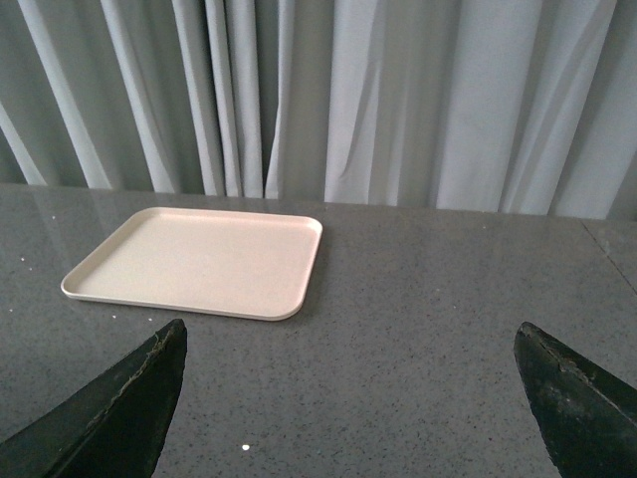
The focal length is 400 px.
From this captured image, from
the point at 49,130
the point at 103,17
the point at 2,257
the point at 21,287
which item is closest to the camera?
the point at 21,287

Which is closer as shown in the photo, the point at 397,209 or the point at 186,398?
the point at 186,398

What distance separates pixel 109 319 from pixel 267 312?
18.1 centimetres

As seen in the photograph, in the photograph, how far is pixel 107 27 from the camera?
2.005ft

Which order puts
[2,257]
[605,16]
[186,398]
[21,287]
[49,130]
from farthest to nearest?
[49,130]
[2,257]
[21,287]
[605,16]
[186,398]

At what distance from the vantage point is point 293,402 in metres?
0.359

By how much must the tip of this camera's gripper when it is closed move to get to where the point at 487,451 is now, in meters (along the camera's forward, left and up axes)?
(0.218, -0.129, -0.146)

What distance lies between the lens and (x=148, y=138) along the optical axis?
26.97 inches

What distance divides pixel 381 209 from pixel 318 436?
431 millimetres

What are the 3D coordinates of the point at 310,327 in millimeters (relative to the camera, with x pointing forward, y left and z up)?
(441, 10, -93)

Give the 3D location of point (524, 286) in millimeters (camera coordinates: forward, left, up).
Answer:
(500, -260, -54)

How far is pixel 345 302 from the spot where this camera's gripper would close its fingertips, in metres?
0.381

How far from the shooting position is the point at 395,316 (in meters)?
0.454

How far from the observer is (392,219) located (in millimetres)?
657

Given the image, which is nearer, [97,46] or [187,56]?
[187,56]

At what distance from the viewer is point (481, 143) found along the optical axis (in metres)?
0.590

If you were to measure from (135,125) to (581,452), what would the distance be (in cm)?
77.2

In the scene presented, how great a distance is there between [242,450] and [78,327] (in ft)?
0.830

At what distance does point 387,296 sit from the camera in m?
0.486

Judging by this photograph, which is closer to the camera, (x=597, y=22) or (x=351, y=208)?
(x=597, y=22)

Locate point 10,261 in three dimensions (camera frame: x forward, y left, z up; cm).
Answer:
(55.5, 43.6, -2.5)

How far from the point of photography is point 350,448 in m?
0.322

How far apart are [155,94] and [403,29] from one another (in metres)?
0.408

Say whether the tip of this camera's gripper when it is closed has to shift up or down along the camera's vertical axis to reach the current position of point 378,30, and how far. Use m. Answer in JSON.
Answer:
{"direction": "up", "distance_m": 0.297}

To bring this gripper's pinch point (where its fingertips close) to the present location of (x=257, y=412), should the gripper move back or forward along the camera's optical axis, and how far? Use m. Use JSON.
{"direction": "forward", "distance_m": 0.250}

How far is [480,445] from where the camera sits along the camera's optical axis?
32.3cm

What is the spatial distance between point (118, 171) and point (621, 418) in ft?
2.736
